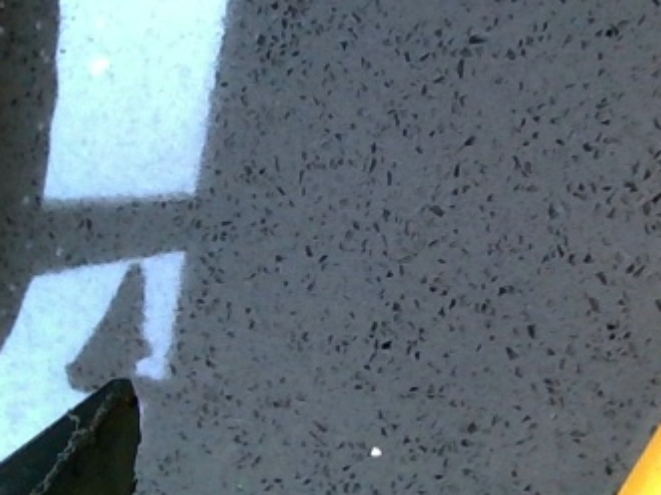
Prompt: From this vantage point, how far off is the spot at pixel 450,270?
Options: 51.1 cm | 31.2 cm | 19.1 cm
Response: 19.1 cm

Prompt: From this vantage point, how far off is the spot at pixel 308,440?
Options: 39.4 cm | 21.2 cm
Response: 21.2 cm

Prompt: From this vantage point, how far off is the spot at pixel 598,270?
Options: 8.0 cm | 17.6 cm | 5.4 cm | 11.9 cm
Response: 17.6 cm

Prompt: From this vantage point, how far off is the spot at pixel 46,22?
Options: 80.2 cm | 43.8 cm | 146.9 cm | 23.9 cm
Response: 23.9 cm

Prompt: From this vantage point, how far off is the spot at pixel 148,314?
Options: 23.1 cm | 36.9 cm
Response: 23.1 cm

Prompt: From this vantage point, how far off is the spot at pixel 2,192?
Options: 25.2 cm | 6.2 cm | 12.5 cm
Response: 25.2 cm

